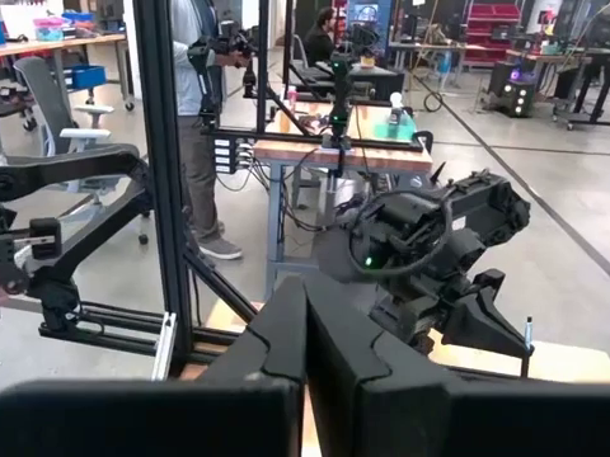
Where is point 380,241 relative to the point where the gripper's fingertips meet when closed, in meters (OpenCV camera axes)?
(0.084, -0.003, 0.370)

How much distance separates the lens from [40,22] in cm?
419.7

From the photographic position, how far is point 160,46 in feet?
1.573

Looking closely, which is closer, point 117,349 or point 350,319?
point 350,319

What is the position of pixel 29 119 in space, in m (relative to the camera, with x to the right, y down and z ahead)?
(-3.000, -1.187, 4.206)

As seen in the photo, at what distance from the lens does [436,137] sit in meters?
5.057

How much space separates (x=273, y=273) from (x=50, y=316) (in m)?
1.449

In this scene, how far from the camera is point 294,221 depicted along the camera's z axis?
89.21 inches

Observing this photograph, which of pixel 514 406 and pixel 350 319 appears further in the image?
pixel 350 319

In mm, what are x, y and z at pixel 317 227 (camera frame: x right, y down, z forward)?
(65, -5, 2463)

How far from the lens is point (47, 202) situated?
2.970m

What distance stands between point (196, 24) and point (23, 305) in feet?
5.496

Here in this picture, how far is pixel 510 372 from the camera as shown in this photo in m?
0.747

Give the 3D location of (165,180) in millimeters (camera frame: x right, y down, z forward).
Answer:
(-193, -66, 554)

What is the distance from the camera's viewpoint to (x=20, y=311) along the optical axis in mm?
1966

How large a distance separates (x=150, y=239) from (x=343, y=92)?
1.616 m

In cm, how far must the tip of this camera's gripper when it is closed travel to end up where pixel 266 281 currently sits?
207.2

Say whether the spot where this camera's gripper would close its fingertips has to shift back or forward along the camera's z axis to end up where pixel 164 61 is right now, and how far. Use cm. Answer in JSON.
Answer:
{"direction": "forward", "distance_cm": 37.8}

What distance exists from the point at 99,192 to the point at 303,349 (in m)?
2.803

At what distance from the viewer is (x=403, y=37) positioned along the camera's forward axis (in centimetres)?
605.9

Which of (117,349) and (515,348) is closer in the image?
(515,348)

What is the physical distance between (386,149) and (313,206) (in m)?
1.148

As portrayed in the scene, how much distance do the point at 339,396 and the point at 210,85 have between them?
76.62 inches

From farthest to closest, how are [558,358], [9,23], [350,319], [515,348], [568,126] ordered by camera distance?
[568,126] → [9,23] → [558,358] → [515,348] → [350,319]

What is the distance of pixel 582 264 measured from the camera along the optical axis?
2780 mm

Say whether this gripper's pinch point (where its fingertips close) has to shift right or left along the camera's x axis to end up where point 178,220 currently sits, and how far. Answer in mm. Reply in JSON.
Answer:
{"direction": "left", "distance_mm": 184}

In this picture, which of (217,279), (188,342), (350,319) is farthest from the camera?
(188,342)
